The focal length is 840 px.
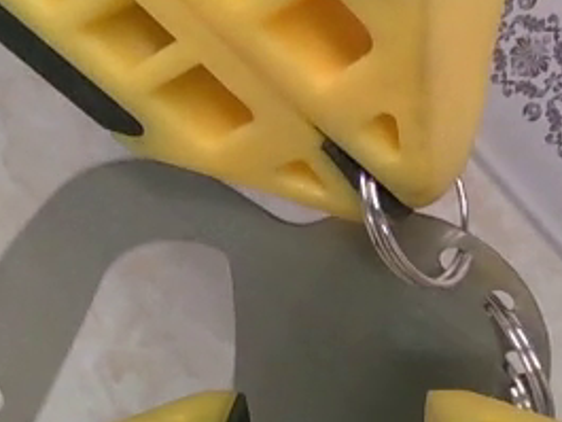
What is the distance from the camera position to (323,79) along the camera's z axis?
91 mm

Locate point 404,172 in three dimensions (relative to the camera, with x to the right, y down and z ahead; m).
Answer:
(0.015, -0.005, 0.098)

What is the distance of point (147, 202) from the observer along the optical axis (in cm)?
42.5

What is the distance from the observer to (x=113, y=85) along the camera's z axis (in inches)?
3.95

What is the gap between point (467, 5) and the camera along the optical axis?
0.290ft

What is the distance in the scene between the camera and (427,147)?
0.095 m

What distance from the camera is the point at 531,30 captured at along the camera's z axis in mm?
579

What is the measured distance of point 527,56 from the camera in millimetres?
587

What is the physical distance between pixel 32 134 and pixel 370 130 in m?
0.345

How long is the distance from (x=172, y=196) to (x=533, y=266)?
0.859 feet

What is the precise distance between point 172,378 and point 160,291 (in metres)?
0.043

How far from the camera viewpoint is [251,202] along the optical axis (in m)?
0.461

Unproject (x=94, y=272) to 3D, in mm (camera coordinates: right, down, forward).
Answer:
(-83, 27, 386)

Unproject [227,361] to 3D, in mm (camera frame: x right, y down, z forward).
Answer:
(-24, 68, 395)

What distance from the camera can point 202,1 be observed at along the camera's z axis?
0.087 metres
